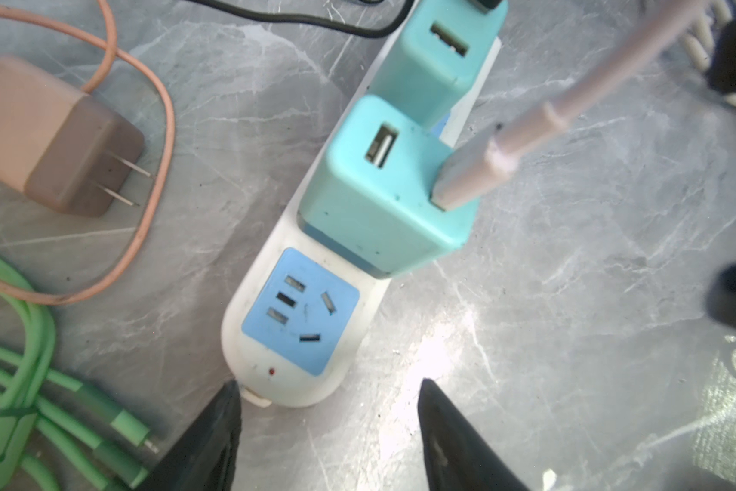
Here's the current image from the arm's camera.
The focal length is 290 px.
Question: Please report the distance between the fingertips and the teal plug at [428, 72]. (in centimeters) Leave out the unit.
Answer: 9.8

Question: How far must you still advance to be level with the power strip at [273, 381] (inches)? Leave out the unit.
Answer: 0.3

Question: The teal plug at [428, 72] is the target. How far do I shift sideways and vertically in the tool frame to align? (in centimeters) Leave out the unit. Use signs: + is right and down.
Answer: (2.7, -8.9)

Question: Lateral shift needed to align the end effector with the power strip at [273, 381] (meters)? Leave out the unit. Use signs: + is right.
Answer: -0.021

